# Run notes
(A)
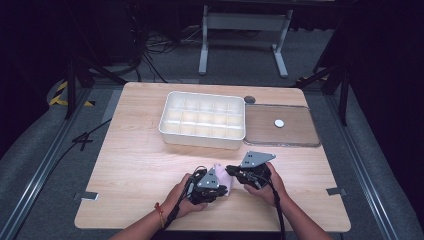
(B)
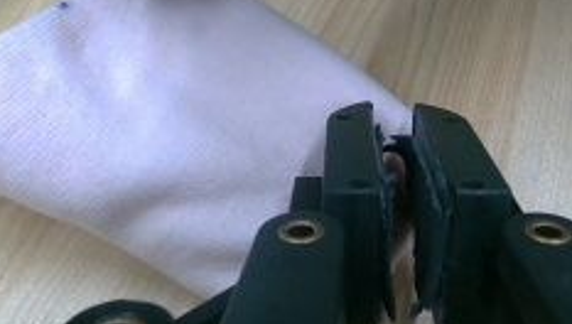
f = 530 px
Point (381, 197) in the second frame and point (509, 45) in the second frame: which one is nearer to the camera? point (381, 197) in the second frame
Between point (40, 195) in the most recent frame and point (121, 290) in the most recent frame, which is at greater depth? The more distant is point (121, 290) in the most recent frame.
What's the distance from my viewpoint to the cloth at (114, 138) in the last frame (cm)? Close to 9.0 centimeters.
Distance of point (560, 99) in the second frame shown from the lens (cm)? The depth is 12.9 centimeters.
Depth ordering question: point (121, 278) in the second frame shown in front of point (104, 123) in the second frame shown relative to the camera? no
